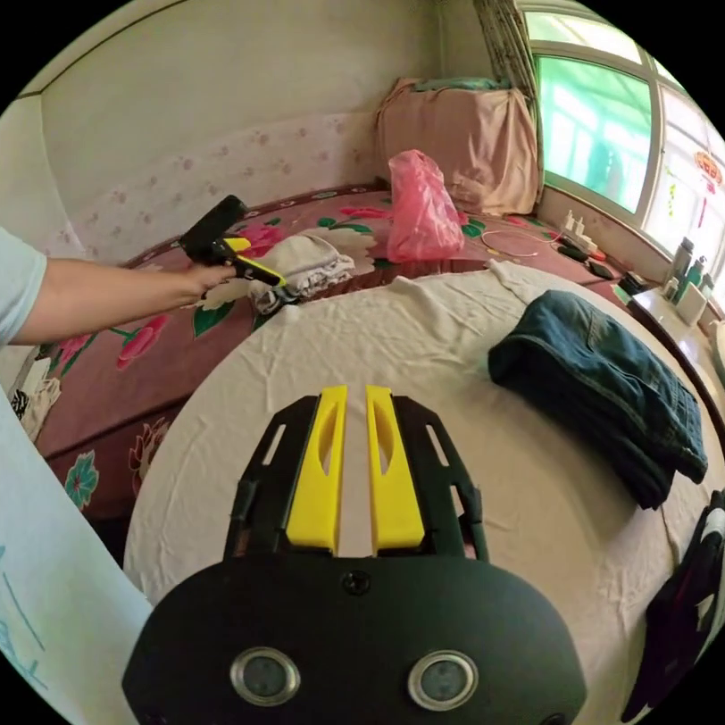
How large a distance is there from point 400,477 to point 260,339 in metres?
0.438

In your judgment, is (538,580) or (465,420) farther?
(465,420)

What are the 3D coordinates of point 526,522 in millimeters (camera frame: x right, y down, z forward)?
(199, 182, 222)

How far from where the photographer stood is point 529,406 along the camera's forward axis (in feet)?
1.076

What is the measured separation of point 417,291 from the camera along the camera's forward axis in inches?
19.92

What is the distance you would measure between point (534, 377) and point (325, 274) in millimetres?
530

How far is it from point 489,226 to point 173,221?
2.218 metres

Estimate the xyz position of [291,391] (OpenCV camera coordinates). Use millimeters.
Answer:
(-108, 43, 369)

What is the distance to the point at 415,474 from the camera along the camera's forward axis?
0.240 ft

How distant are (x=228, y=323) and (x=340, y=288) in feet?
1.146

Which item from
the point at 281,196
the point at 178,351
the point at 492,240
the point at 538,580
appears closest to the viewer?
the point at 538,580

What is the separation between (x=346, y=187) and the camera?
1.835 meters

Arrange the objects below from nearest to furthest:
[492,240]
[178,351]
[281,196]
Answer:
1. [178,351]
2. [492,240]
3. [281,196]

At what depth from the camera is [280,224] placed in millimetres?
1286

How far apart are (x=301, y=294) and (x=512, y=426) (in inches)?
20.86

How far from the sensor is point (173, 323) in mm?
698

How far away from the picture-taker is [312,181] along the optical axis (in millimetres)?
1756

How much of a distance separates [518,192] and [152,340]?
2.005m

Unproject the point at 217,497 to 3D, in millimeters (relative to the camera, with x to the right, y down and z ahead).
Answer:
(-190, 173, 262)

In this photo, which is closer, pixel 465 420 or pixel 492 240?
pixel 465 420

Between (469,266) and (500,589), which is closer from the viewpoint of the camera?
(500,589)

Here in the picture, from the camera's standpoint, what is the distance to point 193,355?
57.5 cm

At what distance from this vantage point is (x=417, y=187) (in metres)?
0.677
